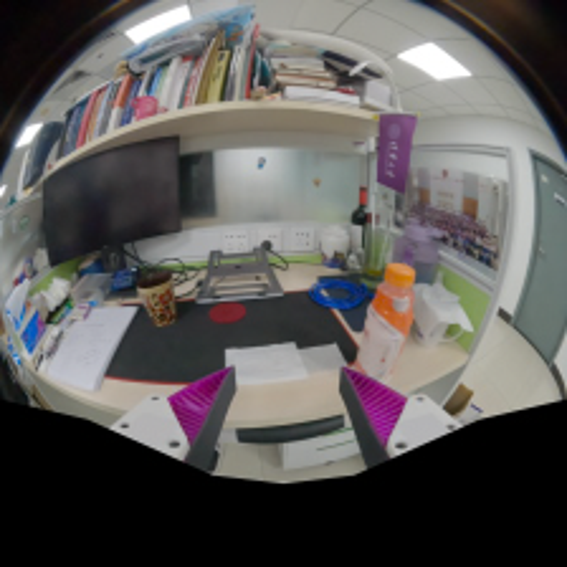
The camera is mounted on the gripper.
[request] Where in the image do you see the brown cup, and how far from the camera (in millimeters)?
[reply] 160,299, 409 millimeters
[request] Please compare the surface at 221,188 and the surface at 305,325 and say which is nearer to the camera.
[reply] The surface at 305,325
[request] Give a pixel on the dark mat, and its distance along the optical axis in millimeters.
[reply] 216,335, 427 millimeters
